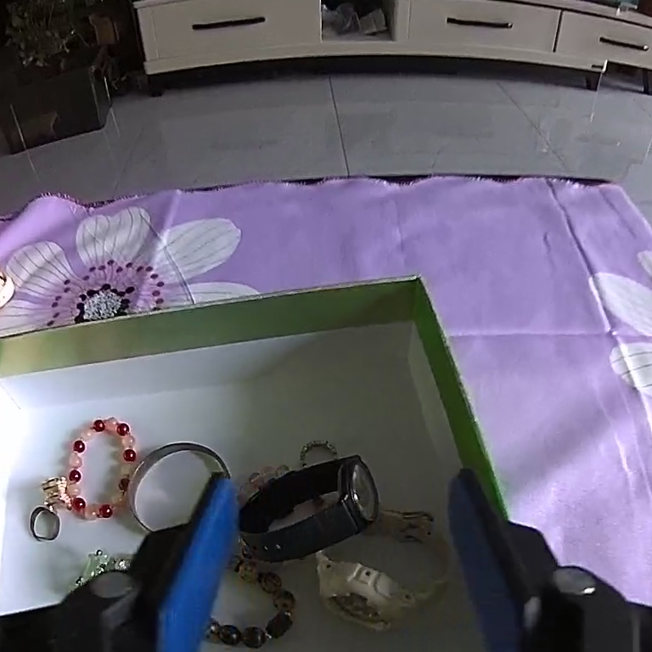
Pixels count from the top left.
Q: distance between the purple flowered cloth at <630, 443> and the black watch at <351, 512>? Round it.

20 cm

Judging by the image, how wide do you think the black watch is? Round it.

7 cm

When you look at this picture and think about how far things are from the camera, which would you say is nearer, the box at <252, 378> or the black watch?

The black watch

